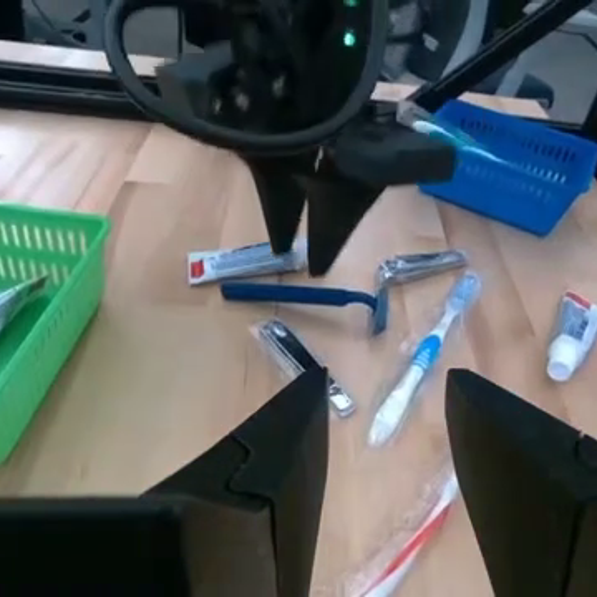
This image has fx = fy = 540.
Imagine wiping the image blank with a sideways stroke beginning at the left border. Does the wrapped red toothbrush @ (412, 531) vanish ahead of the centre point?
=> No
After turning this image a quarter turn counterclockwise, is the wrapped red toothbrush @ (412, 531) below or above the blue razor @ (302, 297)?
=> Above
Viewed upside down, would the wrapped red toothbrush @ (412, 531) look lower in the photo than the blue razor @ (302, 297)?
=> No
